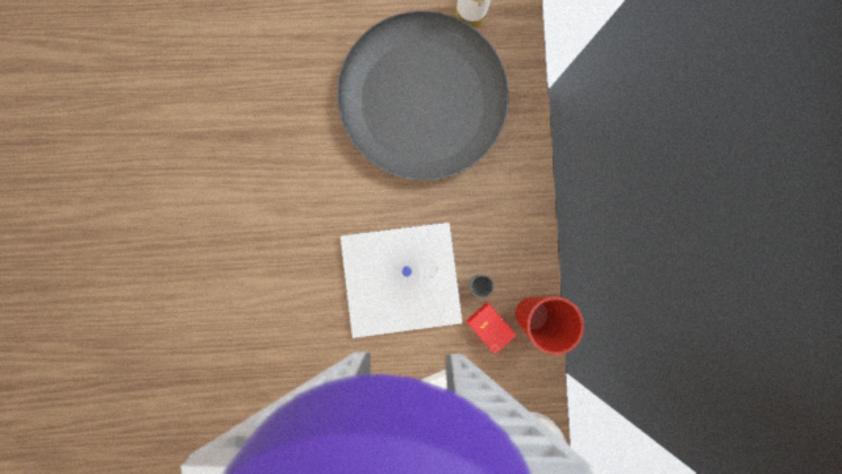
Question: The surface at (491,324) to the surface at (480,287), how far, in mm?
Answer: 53

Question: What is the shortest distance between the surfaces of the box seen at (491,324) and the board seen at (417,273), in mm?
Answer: 6

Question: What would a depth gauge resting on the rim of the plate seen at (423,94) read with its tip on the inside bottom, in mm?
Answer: 23

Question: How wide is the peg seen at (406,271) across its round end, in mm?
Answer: 14

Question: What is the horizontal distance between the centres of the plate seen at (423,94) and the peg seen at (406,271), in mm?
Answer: 247

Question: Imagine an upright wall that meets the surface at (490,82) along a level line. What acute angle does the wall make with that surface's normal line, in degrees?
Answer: 23

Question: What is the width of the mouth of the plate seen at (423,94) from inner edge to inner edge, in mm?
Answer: 237

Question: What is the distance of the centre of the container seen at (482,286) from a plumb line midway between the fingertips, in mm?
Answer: 101

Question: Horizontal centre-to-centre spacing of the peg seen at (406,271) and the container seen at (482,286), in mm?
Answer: 105

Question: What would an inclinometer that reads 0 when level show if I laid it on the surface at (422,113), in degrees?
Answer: 0

